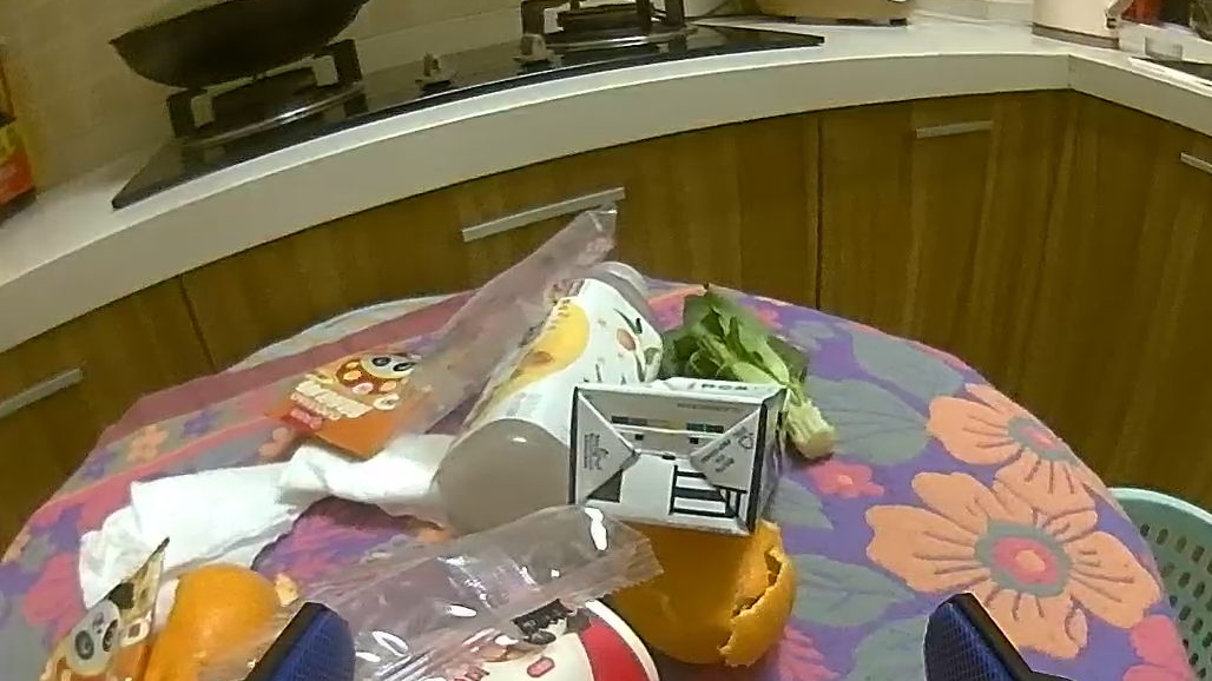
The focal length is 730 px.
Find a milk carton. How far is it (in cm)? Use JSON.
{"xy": [678, 454], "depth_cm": 20.4}
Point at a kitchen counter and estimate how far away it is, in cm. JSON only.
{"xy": [525, 124], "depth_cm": 53.1}
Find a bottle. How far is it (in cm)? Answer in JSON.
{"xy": [548, 383], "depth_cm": 26.4}
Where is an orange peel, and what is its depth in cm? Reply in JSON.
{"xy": [713, 595], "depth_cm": 21.5}
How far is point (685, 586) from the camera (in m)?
0.221
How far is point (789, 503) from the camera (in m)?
0.305
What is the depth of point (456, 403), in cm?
32.4
